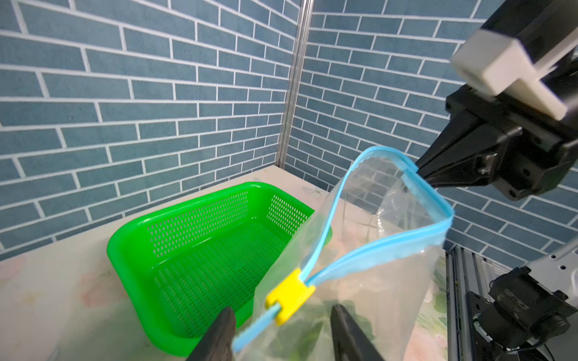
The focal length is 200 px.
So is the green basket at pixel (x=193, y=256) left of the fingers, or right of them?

left

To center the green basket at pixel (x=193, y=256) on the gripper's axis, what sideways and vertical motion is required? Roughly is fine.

left by 7 inches, down by 9 inches

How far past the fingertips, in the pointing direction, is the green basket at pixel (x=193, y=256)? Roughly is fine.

10 inches

